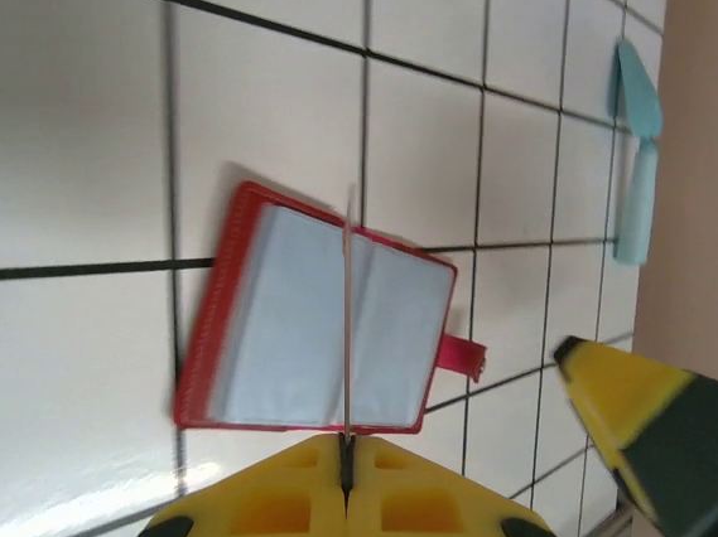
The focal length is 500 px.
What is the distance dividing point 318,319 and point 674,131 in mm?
498

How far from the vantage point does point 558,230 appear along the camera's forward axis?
1.311ft

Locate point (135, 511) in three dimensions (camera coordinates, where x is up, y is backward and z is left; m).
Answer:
(-0.096, -0.191, 0.089)

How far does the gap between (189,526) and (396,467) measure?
32 mm

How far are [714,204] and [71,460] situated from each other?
601mm

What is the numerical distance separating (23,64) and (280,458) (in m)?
0.15

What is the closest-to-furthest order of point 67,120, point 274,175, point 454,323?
point 67,120 < point 274,175 < point 454,323

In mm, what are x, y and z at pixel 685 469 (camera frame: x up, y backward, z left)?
(-66, -164, -106)

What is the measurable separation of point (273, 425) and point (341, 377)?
4.2 cm

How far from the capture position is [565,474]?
45.6 cm

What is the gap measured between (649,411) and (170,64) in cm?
21.0

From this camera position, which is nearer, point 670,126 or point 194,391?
point 194,391

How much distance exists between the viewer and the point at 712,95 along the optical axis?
522 mm

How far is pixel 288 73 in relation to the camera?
0.22 metres

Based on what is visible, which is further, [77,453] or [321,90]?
[321,90]

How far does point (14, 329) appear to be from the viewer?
0.519 ft

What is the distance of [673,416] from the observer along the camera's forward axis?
167 millimetres

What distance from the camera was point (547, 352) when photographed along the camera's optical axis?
40.8 cm

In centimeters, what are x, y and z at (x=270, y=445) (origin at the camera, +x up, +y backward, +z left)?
(-8.4, -23.2, 4.2)

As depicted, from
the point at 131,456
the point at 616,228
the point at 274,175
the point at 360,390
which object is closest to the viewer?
the point at 131,456

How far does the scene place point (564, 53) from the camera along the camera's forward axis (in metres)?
0.38

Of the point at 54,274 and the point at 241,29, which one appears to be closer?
the point at 54,274

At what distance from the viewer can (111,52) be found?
17.1 centimetres
